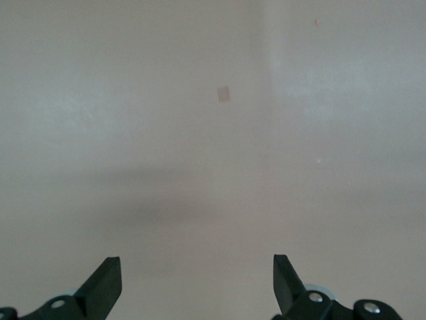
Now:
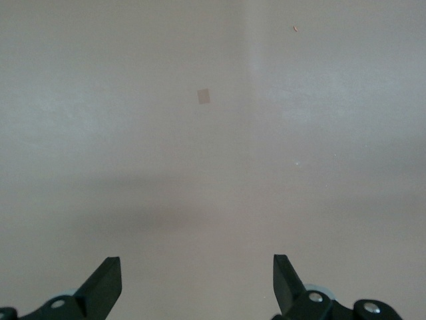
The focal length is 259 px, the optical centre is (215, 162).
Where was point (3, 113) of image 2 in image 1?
[26, 114]
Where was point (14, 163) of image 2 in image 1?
[38, 163]
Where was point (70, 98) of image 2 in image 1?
[90, 98]
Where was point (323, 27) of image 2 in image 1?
[347, 20]
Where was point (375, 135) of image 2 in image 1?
[400, 131]
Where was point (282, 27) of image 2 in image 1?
[304, 21]
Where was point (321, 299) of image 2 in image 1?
on the gripper
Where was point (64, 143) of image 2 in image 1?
[85, 143]
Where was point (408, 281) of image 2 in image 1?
out of view
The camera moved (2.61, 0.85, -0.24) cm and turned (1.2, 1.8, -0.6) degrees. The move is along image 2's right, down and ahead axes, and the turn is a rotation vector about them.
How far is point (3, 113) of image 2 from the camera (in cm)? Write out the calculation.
Same point in image 1: (26, 114)
Lens distortion: small
Corrected for the turn = (26, 114) rotated by (-1.2, -1.8, 0.6) degrees = (14, 116)
Disparity in x = 14 - 3 = 11 px
Pixels from centre = 14 - 215 = -201 px
Depth = (focal length * move right - pixels from centre * move ahead) / disparity = (259 * 2.61 - (-201) * (-0.24)) / 11 = (675.99 - 48.24) / 11 = 627.75 / 11 = 57.1 cm
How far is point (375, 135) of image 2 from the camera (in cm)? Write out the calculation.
Same point in image 1: (400, 131)
Lens distortion: small
Corrected for the turn = (400, 131) rotated by (-1.2, -1.8, 0.6) degrees = (388, 139)
Disparity in x = 388 - 375 = 13 px
Pixels from centre = 388 - 215 = 173 px
Depth = (focal length * move right - pixels from centre * move ahead) / disparity = (259 * 2.61 - 173 * (-0.24)) / 13 = (675.99 - (-41.52)) / 13 = 717.51 / 13 = 55.2 cm
